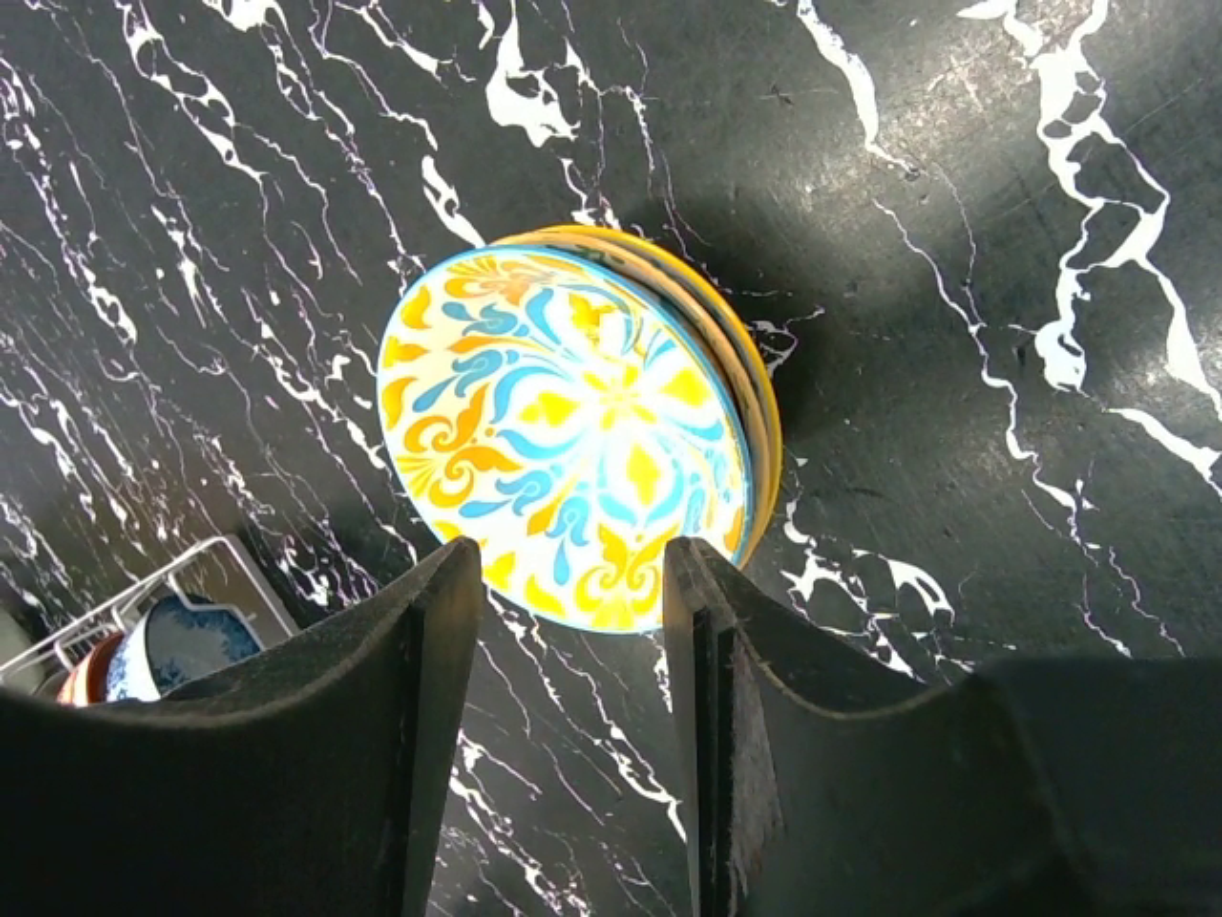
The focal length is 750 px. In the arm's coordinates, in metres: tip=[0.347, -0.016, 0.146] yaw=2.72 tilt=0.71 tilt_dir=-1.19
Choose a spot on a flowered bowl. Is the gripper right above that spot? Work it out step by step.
Flowered bowl: pixel (184, 639)
Going straight down, the gripper lands at: (783, 382)
Error right in the image ≈ -0.326 m
Error up in the image ≈ -0.200 m
Image right, in the arm's axes = (cos(yaw), sin(yaw)) = (cos(2.72), sin(2.72)) = (-0.912, 0.409)
Image up, in the arm's axes = (-sin(yaw), cos(yaw)) = (-0.409, -0.912)
Move = error right × image right + error up × image up = -0.326 × (-0.912, 0.409) + (-0.200) × (-0.409, -0.912) = (0.379, 0.049) m
Target = tip + move = (0.347, -0.016) + (0.379, 0.049) = (0.726, 0.033) m
Length of the move = √(0.379² + 0.049²) = 0.382 m
Lined up (within 0.02 m)? 0.382 ≥ 0.02, so no
